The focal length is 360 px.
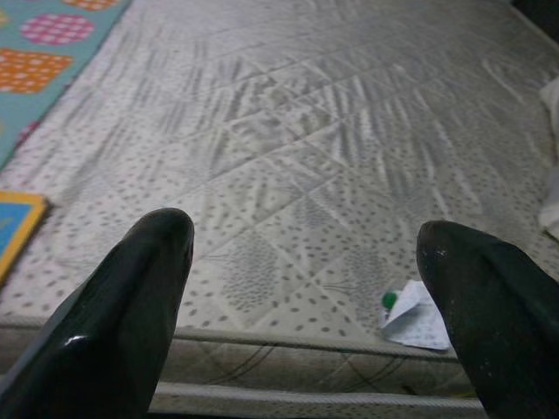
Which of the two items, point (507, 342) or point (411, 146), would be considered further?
point (411, 146)

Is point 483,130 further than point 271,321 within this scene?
Yes

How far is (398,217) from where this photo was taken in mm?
511

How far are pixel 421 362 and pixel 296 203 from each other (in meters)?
0.246

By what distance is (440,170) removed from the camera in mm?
602

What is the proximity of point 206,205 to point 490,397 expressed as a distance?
429mm

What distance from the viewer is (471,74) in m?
0.899

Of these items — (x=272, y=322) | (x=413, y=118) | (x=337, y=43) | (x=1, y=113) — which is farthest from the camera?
(x=337, y=43)

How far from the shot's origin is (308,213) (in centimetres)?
49.1

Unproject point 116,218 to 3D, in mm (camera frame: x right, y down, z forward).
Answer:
(-201, 11, 442)

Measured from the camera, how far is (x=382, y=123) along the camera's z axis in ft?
2.194

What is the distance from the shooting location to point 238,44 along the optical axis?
0.793m

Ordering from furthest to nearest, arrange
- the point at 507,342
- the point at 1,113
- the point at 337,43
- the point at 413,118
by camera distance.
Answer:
the point at 337,43 → the point at 413,118 → the point at 1,113 → the point at 507,342

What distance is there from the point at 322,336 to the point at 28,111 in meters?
0.543

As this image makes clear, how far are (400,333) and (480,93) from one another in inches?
27.41

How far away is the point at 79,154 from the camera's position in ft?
1.658

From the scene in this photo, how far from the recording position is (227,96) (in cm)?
65.0

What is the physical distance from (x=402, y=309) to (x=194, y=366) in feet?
0.726

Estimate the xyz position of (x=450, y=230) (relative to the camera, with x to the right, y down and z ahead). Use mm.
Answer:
(43, 5, 88)

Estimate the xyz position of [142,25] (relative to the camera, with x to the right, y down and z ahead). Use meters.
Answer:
(-0.301, -0.407, 0.788)

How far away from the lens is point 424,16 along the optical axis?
112.7 cm

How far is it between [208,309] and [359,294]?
174 millimetres
